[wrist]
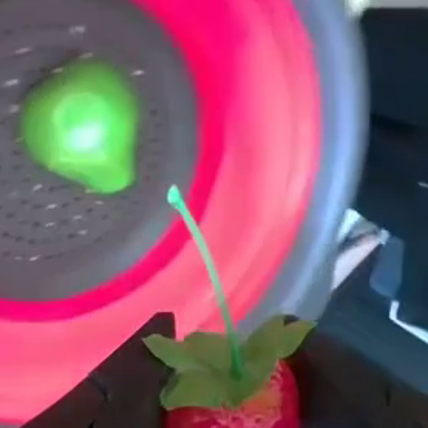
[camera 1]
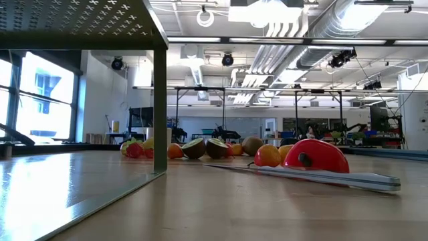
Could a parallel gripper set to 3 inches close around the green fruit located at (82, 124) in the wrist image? Yes.
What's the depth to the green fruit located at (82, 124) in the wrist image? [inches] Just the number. 7.9
